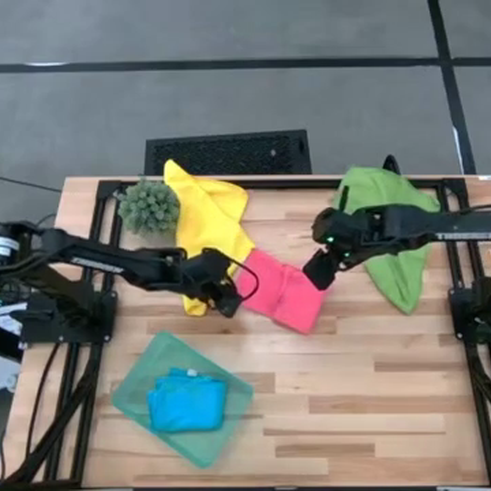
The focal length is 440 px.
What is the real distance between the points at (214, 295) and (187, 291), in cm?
7.9
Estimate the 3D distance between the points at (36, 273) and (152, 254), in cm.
19.8
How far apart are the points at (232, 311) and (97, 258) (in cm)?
29.7
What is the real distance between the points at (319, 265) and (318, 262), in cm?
0.6
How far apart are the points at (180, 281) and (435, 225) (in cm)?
46.7
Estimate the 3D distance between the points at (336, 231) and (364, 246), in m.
0.05
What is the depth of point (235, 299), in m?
0.90
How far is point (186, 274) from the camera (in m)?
0.84
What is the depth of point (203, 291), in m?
0.92
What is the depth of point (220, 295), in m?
0.93
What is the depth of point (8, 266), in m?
0.67
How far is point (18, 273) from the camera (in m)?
0.69
